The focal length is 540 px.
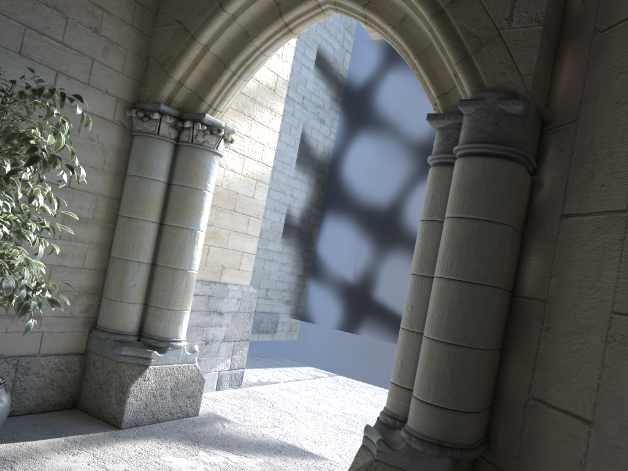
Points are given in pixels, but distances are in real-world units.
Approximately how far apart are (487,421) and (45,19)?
268 centimetres

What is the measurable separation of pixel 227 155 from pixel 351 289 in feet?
4.72

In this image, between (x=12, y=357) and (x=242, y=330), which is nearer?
(x=12, y=357)

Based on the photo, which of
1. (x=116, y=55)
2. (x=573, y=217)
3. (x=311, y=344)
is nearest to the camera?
(x=573, y=217)

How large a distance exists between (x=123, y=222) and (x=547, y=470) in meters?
2.35

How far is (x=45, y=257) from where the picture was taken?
108 inches

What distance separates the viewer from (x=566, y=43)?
85.2 inches

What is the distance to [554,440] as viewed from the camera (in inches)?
71.6

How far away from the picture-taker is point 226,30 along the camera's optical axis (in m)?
2.90

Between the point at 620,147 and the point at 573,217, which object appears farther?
the point at 573,217

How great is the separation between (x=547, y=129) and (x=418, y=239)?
67cm

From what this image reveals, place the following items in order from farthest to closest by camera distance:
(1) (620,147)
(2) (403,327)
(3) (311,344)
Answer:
(3) (311,344)
(2) (403,327)
(1) (620,147)

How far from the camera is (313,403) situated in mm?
4140

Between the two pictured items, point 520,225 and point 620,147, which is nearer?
point 620,147

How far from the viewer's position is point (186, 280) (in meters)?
3.06

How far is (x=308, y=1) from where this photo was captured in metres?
2.74

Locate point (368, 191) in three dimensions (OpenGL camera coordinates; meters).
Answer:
(0.44, 0.56, -4.36)

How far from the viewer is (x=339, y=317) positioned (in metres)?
4.37

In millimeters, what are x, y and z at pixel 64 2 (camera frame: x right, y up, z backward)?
(-1215, 1254, -2641)

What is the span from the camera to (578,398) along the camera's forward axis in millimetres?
1748

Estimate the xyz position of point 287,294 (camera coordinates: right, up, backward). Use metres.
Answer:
(-0.23, -0.29, -4.66)

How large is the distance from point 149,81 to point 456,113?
1770 millimetres

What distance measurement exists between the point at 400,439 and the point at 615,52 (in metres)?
1.60
